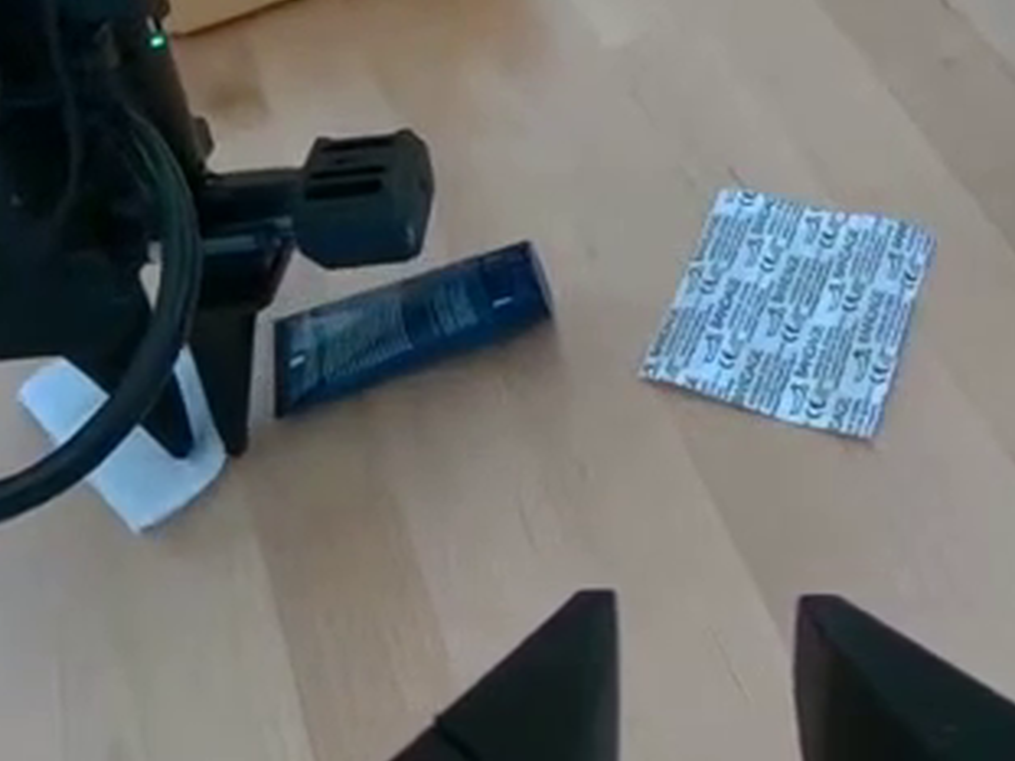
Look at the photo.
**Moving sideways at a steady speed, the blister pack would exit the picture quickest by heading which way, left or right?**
right

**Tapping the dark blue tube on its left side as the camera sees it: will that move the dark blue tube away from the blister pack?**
no

